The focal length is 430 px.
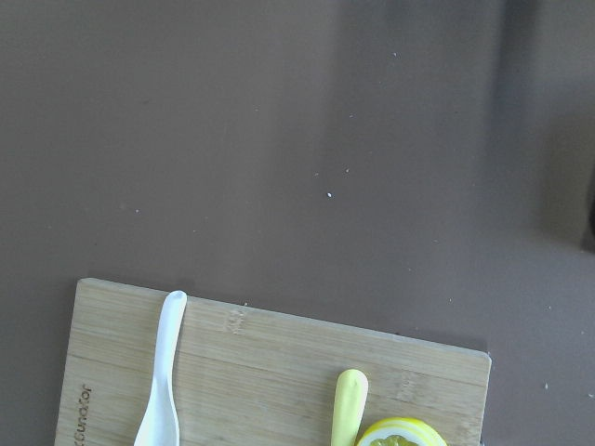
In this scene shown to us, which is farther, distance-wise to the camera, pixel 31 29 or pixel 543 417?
pixel 31 29

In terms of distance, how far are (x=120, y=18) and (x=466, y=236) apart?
0.346 m

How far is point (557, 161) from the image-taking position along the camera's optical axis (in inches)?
12.07

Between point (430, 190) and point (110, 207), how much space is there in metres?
0.270

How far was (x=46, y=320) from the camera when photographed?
15.16 inches

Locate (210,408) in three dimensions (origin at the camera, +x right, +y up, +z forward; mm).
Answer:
(-68, -145, 334)

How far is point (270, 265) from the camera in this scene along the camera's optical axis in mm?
346

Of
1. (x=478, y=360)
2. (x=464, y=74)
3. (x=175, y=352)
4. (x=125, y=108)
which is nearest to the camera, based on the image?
(x=478, y=360)

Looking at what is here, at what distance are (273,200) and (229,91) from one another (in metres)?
0.099

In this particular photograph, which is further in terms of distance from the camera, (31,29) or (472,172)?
(31,29)

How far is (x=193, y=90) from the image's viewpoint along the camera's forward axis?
14.32 inches

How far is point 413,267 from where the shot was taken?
0.324 m

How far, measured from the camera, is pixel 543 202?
308mm

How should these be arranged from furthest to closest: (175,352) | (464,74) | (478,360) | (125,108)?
(125,108), (175,352), (464,74), (478,360)

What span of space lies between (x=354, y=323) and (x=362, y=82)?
18.8cm

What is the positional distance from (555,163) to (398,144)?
0.364 ft

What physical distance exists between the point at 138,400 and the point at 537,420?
11.86 inches

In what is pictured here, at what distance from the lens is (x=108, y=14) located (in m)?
0.382

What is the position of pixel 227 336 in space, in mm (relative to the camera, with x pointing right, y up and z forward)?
(-55, -89, 333)

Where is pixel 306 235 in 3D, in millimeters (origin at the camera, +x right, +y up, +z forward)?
(6, -11, 341)

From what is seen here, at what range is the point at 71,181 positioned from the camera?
1.264ft

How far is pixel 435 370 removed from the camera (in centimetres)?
30.2

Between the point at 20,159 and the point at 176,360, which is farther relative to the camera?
the point at 20,159
